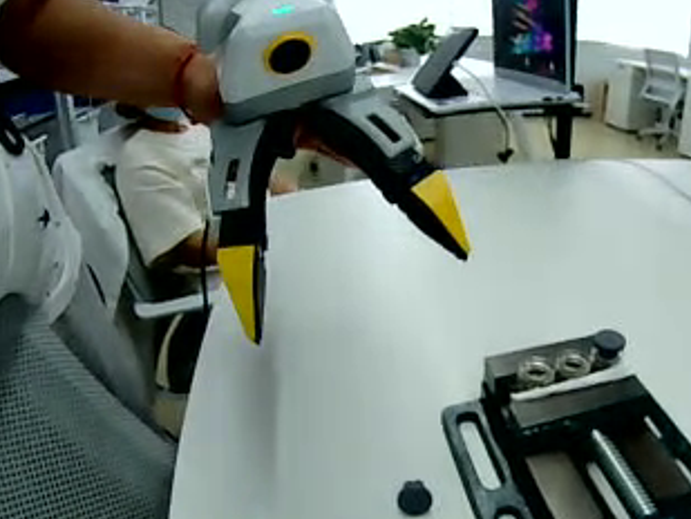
[INFO] range to pixel (428, 23): 283 centimetres.
[INFO] camera range to the lit monitor at pixel (540, 14): 73 centimetres.
[INFO] pixel (428, 23) / the lit monitor at pixel (540, 14) distance: 237 centimetres.
[INFO] straight-line distance pixel (620, 70) to pixel (128, 341): 427 centimetres.
[INFO] measured depth of pixel (477, 77): 93 centimetres.
[INFO] distance from camera to pixel (405, 479): 24 centimetres.
